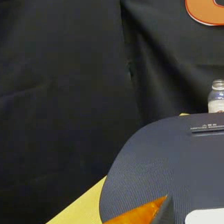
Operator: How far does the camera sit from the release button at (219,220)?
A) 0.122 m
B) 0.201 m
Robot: A)
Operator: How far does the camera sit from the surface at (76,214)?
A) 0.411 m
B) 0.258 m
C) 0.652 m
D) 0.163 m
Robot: A)
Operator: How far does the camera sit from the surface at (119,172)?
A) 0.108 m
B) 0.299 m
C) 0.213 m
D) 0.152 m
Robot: C)
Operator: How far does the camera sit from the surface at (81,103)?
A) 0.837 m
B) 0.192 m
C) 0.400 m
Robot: A)
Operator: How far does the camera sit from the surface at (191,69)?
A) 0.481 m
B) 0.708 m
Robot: B)
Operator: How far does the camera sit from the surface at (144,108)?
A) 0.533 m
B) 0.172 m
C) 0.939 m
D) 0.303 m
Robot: C)
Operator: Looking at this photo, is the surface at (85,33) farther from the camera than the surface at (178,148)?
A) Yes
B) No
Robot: A)
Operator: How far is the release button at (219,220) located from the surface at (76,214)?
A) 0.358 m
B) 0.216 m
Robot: A)
